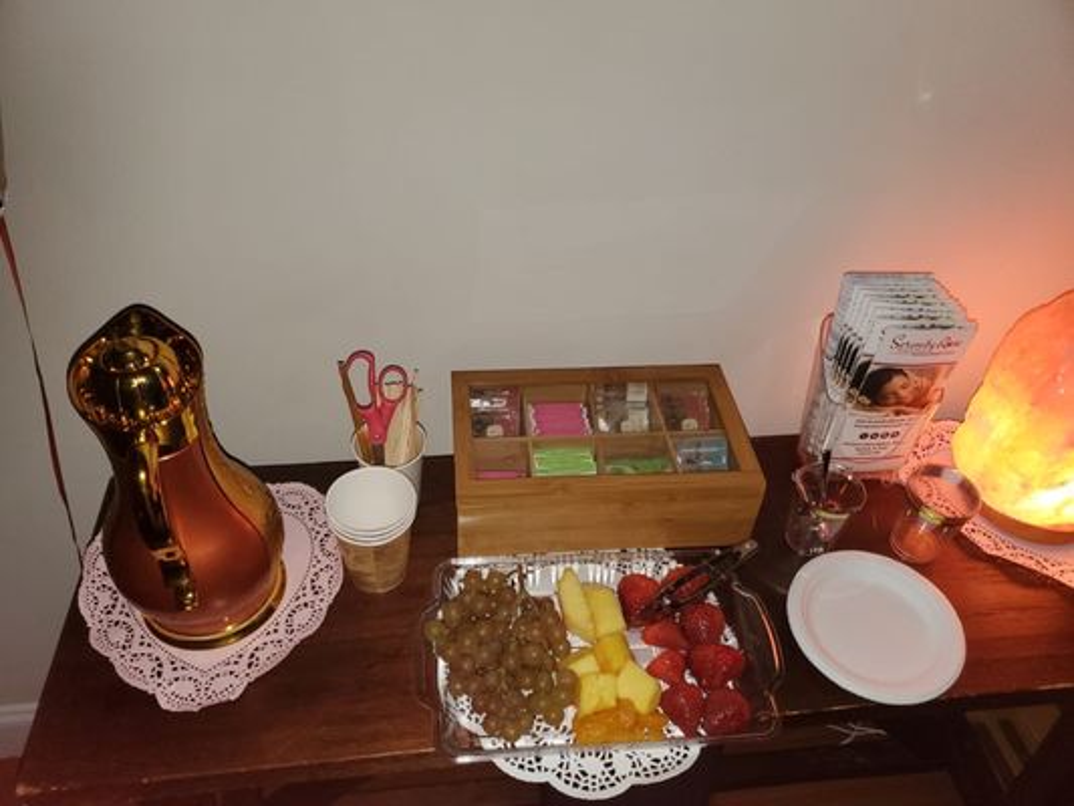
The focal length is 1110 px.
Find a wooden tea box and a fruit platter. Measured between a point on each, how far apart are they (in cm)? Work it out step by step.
Wooden tea box: at (601, 470), depth ≈ 100.5 cm
Fruit platter: at (595, 653), depth ≈ 95.3 cm
Gap in the image plane ≈ 15.5 cm
Depth gap = 100.5 - 95.3 = 5.2 cm
Straight-line distance = √(gap in the image plane² + depth gap²) = √(15.5² + 5.2²) = 16.3 cm
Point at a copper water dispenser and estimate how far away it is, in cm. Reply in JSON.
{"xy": [176, 486], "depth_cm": 84.4}
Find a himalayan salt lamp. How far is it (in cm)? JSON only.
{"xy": [1026, 428], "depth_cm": 104.9}
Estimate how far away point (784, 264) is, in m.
1.06
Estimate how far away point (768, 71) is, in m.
0.93
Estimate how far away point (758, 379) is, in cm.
115.4
